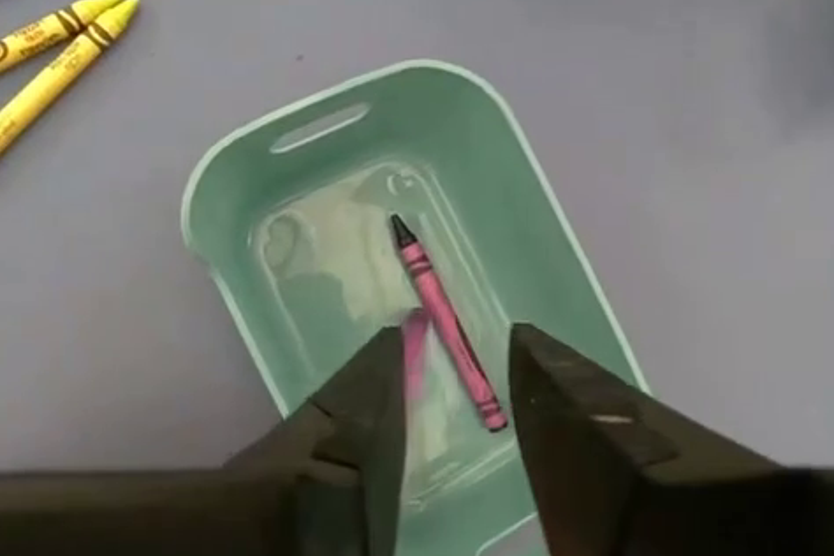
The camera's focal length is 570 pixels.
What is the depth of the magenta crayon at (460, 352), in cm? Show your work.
Real size ≈ 9.3 cm
Edges: (392, 215), (499, 429)
Size in the image = √((499 - 392)² + (429 - 215)²) = 239 px
Depth = focal length × real size / size in the image = 570 × 9.3 / 239 = 22.2 cm
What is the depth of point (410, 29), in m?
0.237
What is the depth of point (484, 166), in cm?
19.8
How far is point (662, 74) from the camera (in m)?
0.258
